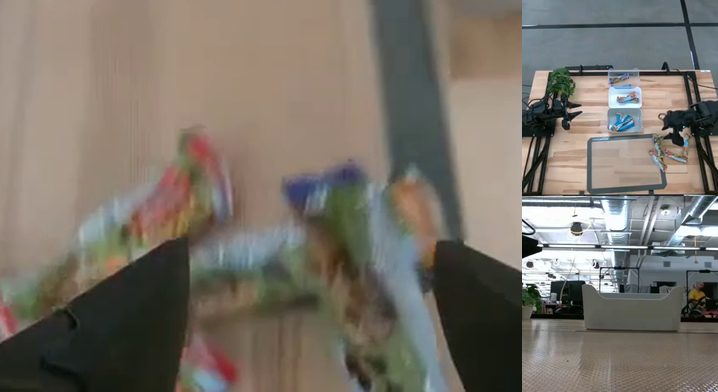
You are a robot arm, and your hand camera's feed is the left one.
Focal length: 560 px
Operator: I'm trying to figure out how much farther back the point at (9, 163) is than the bars at (372, 327). Any idea? I need it in m. Round it. Format: JSON
Robot: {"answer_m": 0.09}
Operator: Which one is less deep in the scene, the point at (478, 297) or the point at (265, 223)? Format: JSON
Robot: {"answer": "point at (478, 297)"}
Operator: Taking depth into account, what's the distance between the bars at (372, 327) and the point at (347, 82)? I need it in m. Round it. Format: JSON
Robot: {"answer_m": 0.11}
Operator: What is the distance between the camera and the point at (347, 82)? I need it in m. Round it. Format: JSON
Robot: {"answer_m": 0.25}
Operator: Depth order question: does the point at (223, 216) come after the point at (149, 38) going away from the camera? Format: JSON
Robot: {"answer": false}
Operator: i need the depth for the point at (62, 273)
I need it in m. Round it. Format: JSON
Robot: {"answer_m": 0.26}
